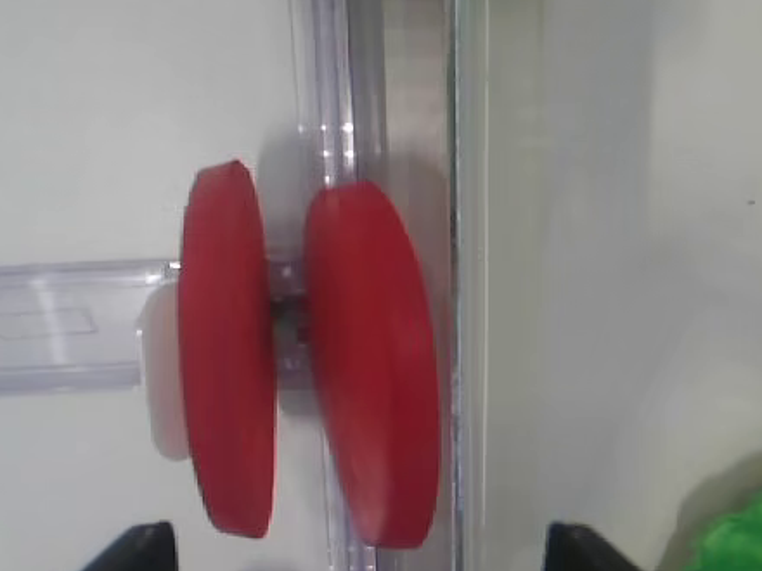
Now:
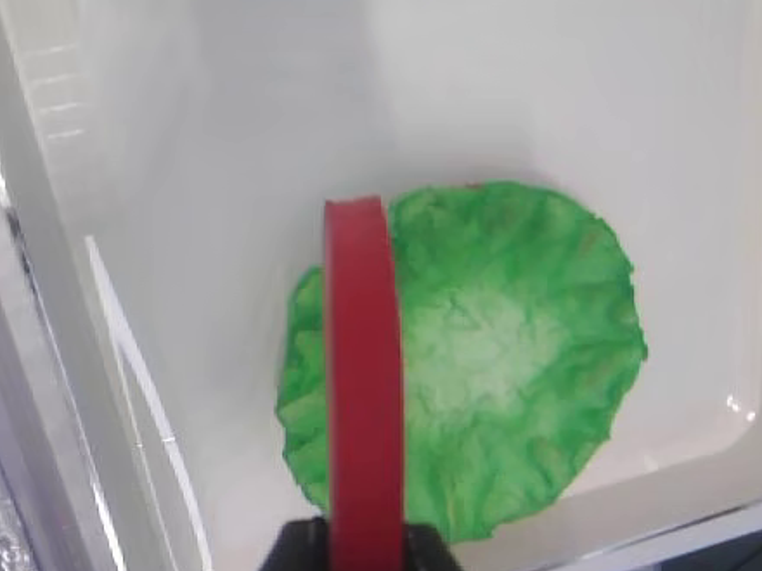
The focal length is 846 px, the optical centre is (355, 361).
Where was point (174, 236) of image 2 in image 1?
[578, 448]
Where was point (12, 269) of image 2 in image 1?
hidden
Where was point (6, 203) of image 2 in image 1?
hidden
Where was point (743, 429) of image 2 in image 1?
out of view
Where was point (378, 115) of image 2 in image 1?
out of view
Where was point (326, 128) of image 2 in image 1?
out of view
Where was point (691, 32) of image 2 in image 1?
out of view
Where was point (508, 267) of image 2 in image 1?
out of view
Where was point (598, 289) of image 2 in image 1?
out of view
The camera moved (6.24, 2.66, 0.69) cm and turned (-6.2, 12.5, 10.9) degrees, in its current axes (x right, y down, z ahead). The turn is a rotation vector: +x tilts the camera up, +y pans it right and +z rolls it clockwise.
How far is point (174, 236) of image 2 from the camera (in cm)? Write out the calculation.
Same point in image 1: (578, 448)
Lens distortion: small
With the camera's turn undone = (578, 448) rotated by (6.2, -12.5, -10.9) degrees = (392, 330)
Parallax in x = 392 − 174 = 218 px
Pixels from centre = 392 − 355 = 37 px
Depth = (focal length × move right − pixels from centre × move ahead) / parallax = (846 × 6.24 − 37 × 0.69) / 218 = (5279.04 − 25.53) / 218 = 5253.51 / 218 = 24.1 cm
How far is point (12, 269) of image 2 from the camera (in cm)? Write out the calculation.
Same point in image 1: hidden, so can't triangulate
Estimated depth ≈ 23.4 cm
